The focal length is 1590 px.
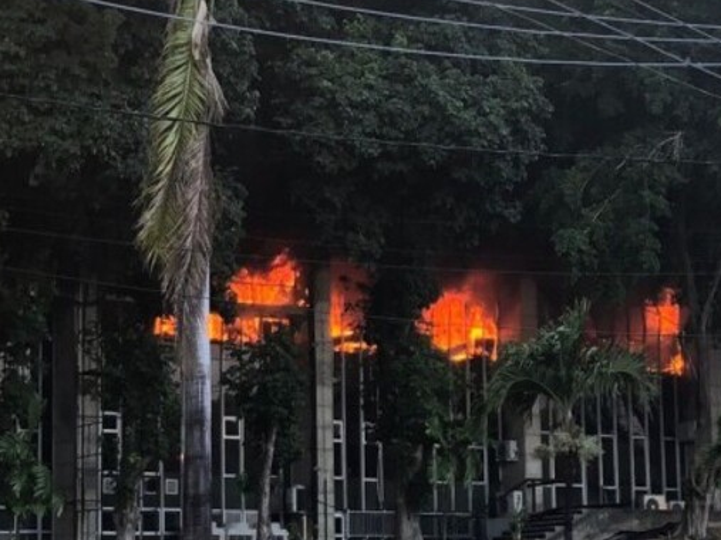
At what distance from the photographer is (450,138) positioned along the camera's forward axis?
38.9 m

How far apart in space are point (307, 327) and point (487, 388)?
21.0 meters

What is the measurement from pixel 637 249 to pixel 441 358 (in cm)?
773

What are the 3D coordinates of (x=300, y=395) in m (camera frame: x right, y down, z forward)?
(-1.66, 3.50, 44.27)

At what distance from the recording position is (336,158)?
38.7 meters

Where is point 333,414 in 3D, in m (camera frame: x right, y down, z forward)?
(-0.82, 4.37, 48.12)

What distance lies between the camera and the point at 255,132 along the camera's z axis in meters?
39.3

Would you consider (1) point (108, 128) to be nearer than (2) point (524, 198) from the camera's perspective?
Yes

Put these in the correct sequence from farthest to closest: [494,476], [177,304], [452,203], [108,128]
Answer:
1. [494,476]
2. [452,203]
3. [108,128]
4. [177,304]

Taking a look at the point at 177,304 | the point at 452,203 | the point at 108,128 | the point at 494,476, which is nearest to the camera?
the point at 177,304

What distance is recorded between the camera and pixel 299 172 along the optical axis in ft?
133

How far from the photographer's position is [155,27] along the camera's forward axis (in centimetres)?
3411

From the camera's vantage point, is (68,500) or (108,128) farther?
(68,500)

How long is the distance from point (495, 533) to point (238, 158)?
16.4 metres

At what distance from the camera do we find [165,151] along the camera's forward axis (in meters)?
25.4

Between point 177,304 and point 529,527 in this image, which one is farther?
point 529,527

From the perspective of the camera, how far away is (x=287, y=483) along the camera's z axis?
4721 cm

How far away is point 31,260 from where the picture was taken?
3634 cm

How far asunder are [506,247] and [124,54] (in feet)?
62.3

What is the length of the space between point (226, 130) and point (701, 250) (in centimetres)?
1624

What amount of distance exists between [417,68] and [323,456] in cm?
1333

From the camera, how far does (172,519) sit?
152 feet

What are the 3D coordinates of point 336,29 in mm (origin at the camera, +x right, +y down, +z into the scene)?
(-617, -6161, 40588)
